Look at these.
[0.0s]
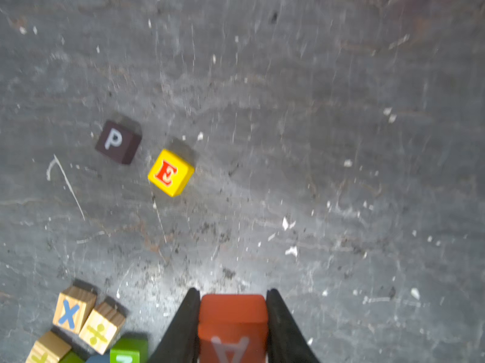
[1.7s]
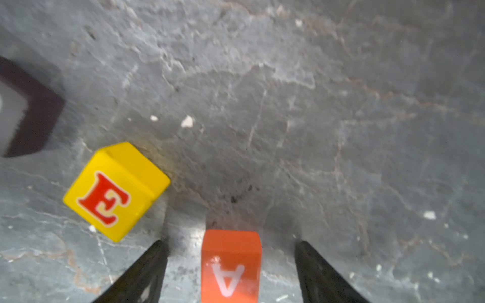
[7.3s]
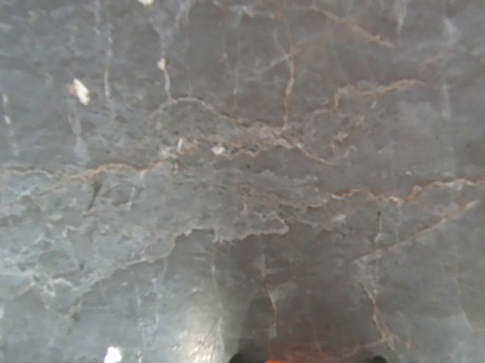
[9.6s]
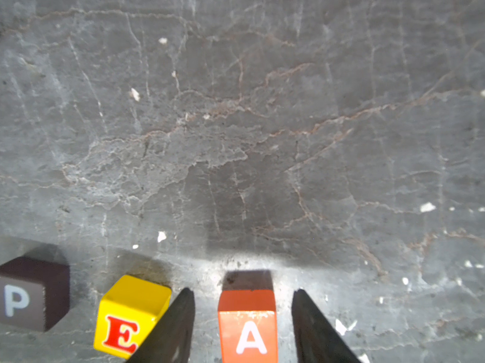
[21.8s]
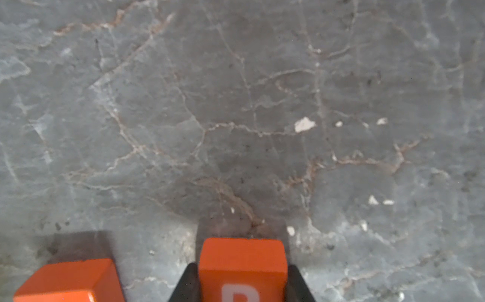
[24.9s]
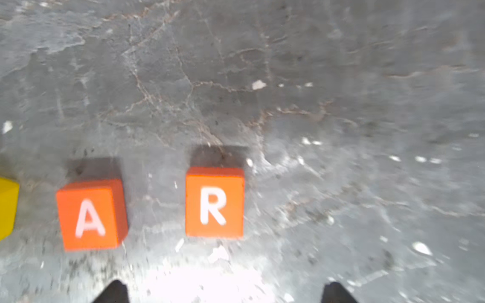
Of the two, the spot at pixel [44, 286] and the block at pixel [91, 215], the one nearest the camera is the block at pixel [91, 215].
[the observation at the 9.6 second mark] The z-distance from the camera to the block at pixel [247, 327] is 96 mm.
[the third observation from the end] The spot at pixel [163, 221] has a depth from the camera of 108 mm.
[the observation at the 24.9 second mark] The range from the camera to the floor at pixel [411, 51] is 145 mm.
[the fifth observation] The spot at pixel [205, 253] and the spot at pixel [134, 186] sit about 34 mm from each other.
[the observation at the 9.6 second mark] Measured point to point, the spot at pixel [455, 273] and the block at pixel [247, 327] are 110 mm apart.
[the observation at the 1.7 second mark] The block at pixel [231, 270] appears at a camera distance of 76 mm.
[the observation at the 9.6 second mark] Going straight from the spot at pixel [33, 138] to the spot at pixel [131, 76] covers 60 mm.
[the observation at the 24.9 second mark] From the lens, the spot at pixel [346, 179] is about 157 mm away.
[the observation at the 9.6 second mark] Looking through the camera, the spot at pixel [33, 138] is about 104 mm away.
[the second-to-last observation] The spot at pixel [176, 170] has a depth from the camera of 90 mm.
